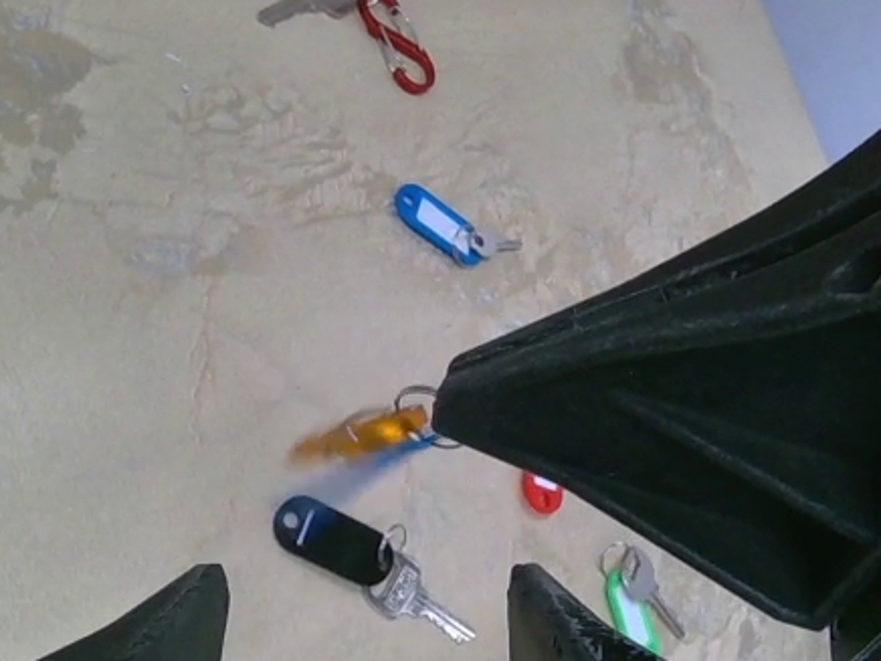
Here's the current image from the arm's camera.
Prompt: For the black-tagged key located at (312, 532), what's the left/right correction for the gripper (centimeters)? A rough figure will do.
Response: Left by 3 cm.

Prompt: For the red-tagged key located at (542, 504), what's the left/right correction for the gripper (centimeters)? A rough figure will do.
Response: Right by 7 cm.

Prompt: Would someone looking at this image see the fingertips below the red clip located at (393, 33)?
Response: Yes.

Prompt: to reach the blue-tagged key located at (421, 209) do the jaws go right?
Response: Yes.

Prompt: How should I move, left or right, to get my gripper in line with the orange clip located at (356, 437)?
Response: Left.

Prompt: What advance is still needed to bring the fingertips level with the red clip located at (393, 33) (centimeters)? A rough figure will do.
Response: 30 cm.

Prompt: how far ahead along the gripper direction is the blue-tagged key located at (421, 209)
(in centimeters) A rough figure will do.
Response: 23 cm.

